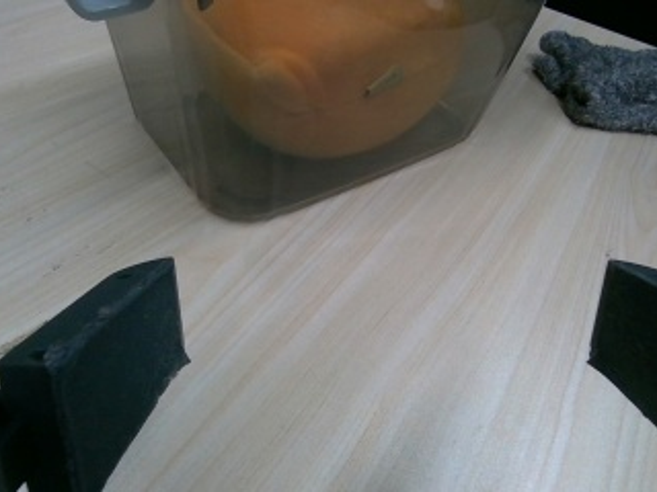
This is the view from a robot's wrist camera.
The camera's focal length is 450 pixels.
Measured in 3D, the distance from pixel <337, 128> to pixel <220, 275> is 8.6 cm.
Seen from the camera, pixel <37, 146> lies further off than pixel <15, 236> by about 4.1 cm.
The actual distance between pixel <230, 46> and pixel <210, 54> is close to 0.8 cm.
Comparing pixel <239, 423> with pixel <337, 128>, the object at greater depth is pixel <337, 128>.
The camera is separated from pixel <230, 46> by 15.6 cm.
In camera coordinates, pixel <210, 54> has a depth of 15.8 cm.
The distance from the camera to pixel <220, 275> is 20.0 cm.
